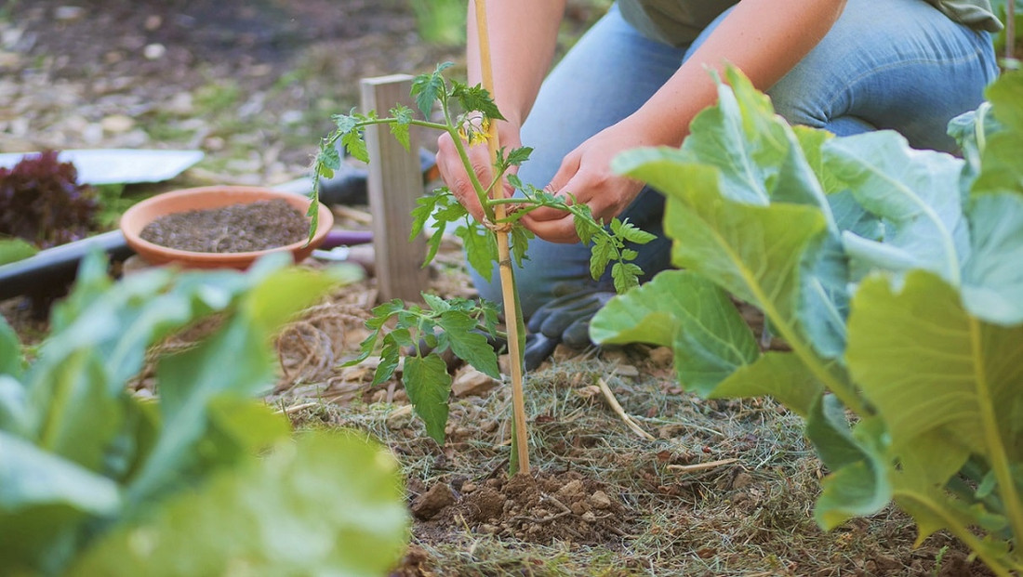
The scene depth at point [710, 244] is 0.9 m.
The terracotta pot located at [211, 203] is at a depth of 1.7 m.
Looking at point [832, 268] and the wooden garden stake located at [392, 195], what sits nearer the lens is point [832, 268].
Point [35, 216] appears at a camera distance of 1.8 m.
The distance from the camera to point [987, 420] is 0.9 m.
